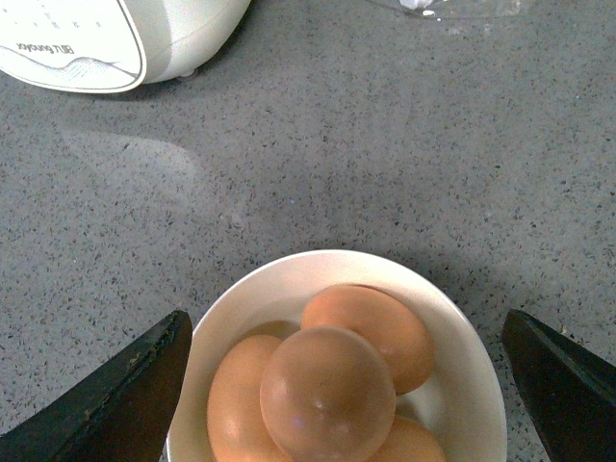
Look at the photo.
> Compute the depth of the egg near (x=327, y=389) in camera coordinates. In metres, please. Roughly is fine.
0.10 m
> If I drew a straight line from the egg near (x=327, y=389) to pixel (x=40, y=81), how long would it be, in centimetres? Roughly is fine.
32 cm
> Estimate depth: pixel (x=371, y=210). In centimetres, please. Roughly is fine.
23 cm
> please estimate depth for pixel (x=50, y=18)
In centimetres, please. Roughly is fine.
23 cm
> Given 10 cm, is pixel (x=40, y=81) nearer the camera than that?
No
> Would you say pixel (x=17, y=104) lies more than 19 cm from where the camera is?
Yes
